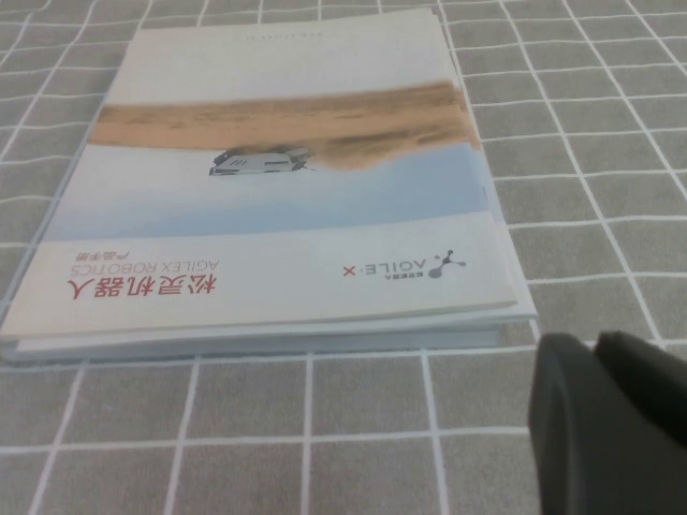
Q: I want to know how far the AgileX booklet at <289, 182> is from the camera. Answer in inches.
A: 13.2 inches
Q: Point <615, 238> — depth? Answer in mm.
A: 313 millimetres
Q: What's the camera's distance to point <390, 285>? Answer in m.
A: 0.276 metres
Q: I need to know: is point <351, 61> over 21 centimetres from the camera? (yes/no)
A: yes
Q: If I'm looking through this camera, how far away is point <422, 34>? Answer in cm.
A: 43.9 centimetres
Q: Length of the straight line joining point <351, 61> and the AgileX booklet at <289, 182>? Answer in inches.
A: 5.1 inches
